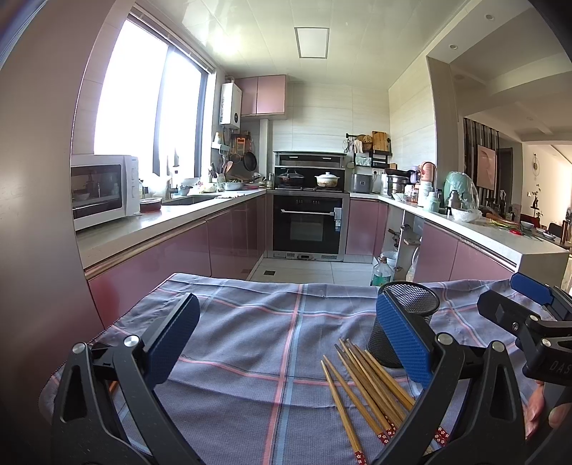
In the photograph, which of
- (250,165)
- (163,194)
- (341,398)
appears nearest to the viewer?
(341,398)

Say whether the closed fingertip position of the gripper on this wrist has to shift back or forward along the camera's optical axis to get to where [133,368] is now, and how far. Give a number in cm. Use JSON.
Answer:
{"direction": "back", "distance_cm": 8.4}

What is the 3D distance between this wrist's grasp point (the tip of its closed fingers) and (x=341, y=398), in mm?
171

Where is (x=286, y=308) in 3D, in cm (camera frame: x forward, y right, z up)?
(36.7, -0.3, -13.4)

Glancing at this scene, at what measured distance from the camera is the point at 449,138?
137.4 cm

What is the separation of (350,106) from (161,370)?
310.1 cm

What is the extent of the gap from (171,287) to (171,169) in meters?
1.303

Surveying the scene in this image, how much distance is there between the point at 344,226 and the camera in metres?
2.332

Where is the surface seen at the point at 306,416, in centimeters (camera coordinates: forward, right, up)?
(16.5, 1.9, -18.8)

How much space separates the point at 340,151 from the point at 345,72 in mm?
1049

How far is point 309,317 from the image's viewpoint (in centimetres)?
34.3

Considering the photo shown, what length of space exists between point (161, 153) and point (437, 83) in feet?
8.002

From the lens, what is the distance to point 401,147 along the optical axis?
7.153 ft

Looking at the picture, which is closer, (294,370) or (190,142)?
(294,370)

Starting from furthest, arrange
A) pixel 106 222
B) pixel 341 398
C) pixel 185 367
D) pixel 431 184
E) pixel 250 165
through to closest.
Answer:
pixel 250 165, pixel 431 184, pixel 106 222, pixel 185 367, pixel 341 398

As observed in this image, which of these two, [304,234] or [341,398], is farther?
[304,234]

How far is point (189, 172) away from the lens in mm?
2030

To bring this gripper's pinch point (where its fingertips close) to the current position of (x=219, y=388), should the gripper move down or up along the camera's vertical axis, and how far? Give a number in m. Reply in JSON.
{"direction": "down", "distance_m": 0.141}

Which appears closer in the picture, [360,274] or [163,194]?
[163,194]

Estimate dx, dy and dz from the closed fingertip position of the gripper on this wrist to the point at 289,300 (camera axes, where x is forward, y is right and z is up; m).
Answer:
(0.257, 0.003, -0.091)

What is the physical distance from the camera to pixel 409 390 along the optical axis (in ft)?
0.592

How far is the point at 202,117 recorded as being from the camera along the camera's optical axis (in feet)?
6.581

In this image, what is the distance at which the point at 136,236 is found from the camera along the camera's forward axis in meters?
0.550

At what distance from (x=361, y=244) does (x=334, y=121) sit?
1.609 meters

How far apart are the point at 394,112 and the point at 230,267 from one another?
2615 millimetres

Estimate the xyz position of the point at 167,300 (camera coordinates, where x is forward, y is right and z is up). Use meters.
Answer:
(0.339, -0.217, -0.124)

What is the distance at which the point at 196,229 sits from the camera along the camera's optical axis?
3.089ft
